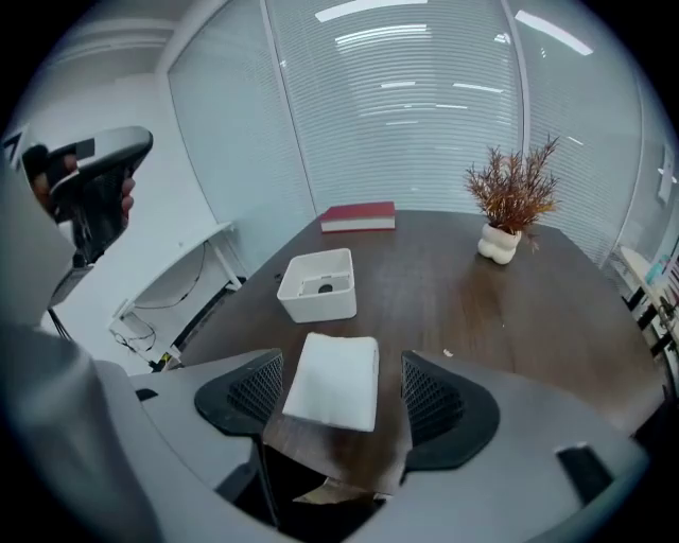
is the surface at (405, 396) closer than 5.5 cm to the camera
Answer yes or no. no
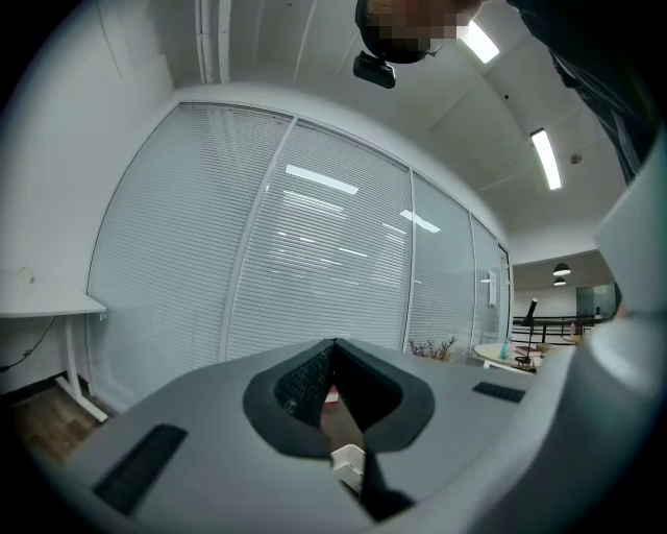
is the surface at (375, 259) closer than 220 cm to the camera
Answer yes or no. yes
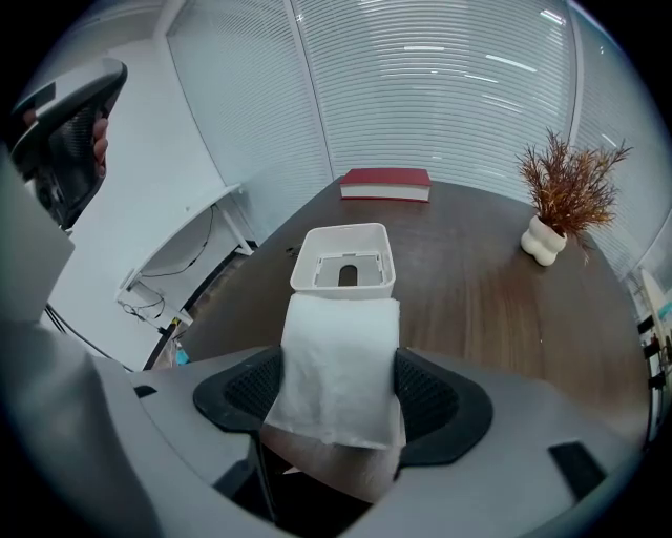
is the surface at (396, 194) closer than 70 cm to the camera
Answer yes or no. yes
